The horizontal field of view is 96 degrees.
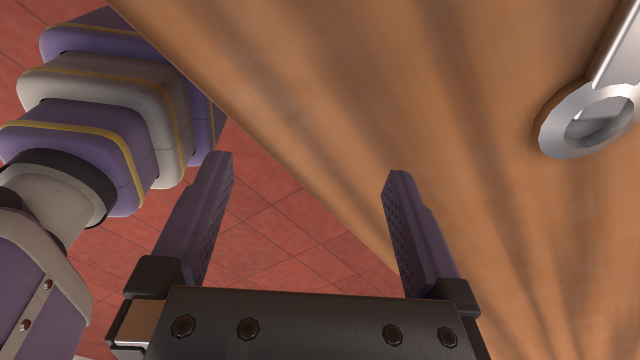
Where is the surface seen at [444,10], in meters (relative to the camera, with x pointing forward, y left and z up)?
(0.140, -0.061, 0.083)

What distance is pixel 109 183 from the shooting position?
15.08 inches

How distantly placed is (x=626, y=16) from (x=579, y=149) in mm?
78

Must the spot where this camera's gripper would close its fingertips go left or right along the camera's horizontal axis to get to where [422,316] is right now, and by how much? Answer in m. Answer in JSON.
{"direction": "right", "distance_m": 0.028}

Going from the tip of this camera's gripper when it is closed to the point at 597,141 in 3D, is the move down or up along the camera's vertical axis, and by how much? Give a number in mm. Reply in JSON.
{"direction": "up", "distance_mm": 22}

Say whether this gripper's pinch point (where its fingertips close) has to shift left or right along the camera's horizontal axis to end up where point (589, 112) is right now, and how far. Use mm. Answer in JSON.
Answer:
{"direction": "right", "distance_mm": 162}

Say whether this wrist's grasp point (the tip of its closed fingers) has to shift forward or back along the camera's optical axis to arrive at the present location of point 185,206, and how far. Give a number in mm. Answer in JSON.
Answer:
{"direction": "back", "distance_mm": 36}

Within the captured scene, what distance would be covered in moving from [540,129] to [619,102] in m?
0.040

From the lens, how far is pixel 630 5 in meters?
0.134

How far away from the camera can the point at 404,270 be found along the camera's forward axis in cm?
10.3

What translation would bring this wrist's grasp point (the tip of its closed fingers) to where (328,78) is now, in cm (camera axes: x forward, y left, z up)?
(3.1, -0.9, 5.5)

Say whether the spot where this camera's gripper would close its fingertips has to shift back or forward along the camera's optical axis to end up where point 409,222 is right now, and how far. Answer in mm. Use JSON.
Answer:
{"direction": "back", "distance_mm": 25}

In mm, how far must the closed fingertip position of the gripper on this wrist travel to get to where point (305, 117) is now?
60

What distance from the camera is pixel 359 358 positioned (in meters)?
0.059

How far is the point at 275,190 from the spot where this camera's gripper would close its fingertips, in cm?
128.1

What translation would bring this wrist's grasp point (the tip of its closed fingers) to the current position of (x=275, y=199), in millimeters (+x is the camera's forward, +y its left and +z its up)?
(1304, 218, -100)

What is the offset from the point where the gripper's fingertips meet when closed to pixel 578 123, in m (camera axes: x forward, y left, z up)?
(0.052, -0.168, 0.033)

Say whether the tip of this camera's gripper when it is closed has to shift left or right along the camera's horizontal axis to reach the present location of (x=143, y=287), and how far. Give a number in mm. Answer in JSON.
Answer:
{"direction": "left", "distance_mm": 40}

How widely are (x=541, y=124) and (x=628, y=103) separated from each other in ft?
0.150

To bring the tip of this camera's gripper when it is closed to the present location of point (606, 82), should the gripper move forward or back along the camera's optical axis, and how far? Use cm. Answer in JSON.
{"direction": "forward", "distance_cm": 2.6}
